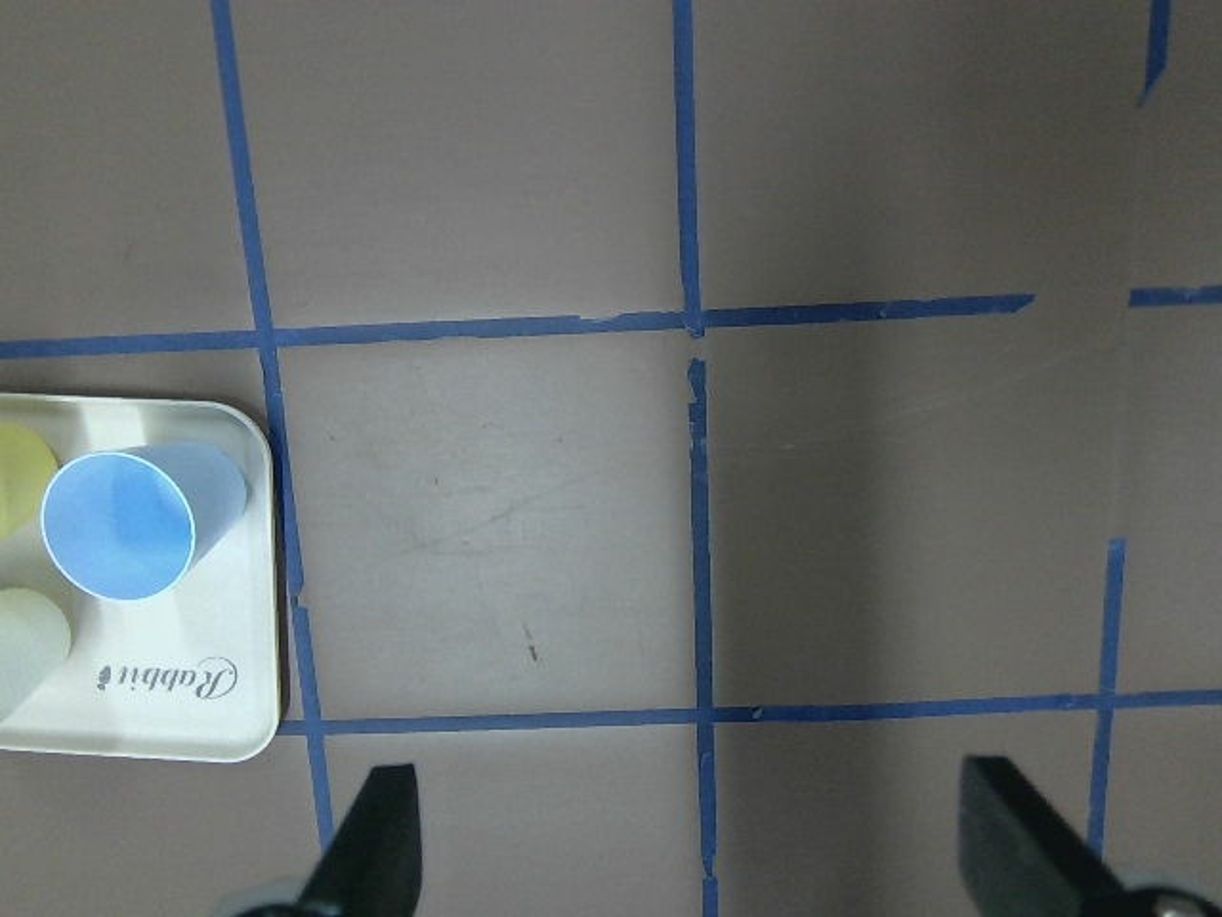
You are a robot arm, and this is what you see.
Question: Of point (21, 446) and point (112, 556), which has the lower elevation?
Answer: Point (21, 446).

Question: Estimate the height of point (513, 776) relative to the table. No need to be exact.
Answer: ~0 mm.

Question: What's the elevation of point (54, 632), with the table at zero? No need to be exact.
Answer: ~19 mm.

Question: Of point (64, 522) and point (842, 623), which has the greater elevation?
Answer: Point (64, 522).

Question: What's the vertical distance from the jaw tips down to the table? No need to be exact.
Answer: ~351 mm.

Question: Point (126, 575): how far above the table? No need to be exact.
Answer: ~65 mm.

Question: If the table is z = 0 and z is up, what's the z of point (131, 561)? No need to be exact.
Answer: ~53 mm.

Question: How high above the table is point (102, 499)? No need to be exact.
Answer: ~47 mm.

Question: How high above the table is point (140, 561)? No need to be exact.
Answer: ~47 mm.

